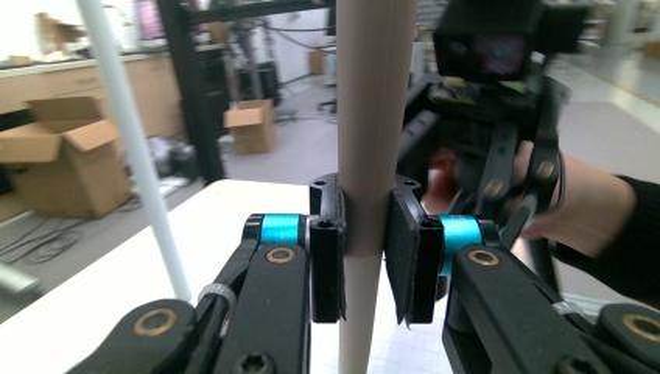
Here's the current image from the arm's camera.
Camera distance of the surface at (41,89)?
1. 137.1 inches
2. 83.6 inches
2
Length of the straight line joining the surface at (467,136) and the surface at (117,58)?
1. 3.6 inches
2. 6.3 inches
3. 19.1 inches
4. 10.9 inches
4
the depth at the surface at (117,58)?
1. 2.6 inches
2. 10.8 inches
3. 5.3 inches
2
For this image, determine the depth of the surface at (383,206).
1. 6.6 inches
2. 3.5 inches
2
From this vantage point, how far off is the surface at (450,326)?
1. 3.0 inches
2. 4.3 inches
1
